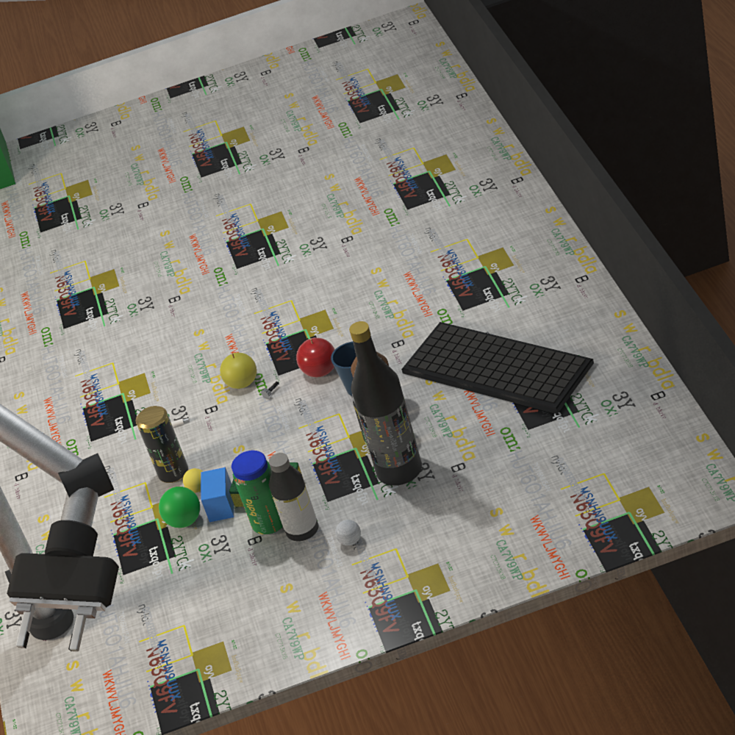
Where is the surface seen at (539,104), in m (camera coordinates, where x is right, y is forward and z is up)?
(0.309, 3.233, 0.473)

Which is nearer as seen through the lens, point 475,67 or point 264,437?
point 264,437

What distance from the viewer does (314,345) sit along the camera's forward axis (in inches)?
121.32

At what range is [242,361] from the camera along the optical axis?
10.189 feet

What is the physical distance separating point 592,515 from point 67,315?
117.9cm

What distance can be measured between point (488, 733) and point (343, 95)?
134.9cm

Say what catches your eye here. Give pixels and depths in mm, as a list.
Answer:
- bottle (383, 413): 2773 mm
- ball (348, 532): 2770 mm

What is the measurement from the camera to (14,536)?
2655 mm

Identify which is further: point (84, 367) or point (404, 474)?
point (84, 367)

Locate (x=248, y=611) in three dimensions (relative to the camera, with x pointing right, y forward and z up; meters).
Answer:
(-0.180, 2.737, -0.371)

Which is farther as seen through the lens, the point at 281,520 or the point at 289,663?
the point at 281,520

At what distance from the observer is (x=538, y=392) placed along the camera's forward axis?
2947 mm

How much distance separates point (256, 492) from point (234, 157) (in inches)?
43.83

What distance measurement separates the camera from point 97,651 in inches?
107.96

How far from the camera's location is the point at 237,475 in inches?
109.09

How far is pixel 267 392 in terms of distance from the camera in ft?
10.135

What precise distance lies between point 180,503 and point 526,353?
632mm

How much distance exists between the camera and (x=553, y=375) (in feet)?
9.729
